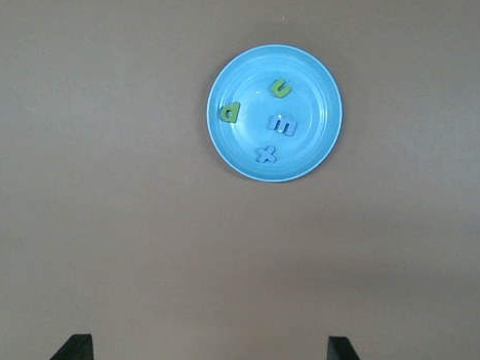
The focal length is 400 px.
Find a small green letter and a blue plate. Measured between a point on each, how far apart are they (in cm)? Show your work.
Small green letter: at (228, 112), depth ≈ 60.3 cm
Blue plate: at (274, 106), depth ≈ 60.6 cm
Offset across the image ≈ 7.1 cm
Depth offset = 60.6 - 60.3 = 0.3 cm
Distance = √(offset across the image² + depth offset²) = √(7.1² + 0.3²) = 7.1 cm
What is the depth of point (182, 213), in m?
0.64
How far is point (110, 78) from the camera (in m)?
0.61
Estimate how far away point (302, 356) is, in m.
0.66
